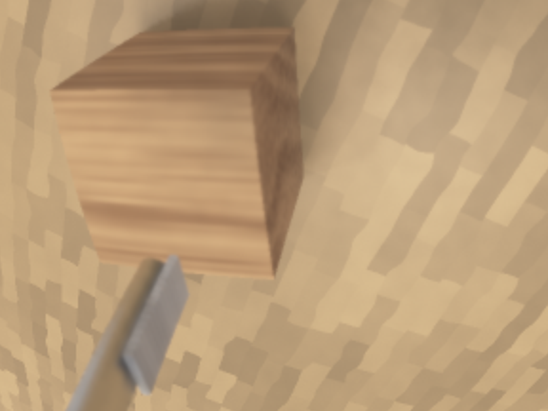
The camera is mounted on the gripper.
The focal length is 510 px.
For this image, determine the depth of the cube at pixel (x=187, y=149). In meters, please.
0.110 meters
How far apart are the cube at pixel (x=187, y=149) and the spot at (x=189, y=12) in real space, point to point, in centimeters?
5.6 centimeters
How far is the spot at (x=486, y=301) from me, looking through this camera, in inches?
7.2 inches
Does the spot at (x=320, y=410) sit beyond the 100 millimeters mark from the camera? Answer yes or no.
Yes
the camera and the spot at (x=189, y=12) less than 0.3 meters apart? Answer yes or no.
Yes
